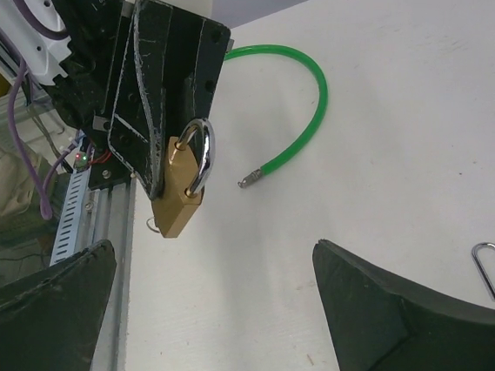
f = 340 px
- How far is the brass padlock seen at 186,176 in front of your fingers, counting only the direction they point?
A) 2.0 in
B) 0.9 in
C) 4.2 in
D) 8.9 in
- A)
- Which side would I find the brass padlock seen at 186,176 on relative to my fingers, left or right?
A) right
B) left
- B)
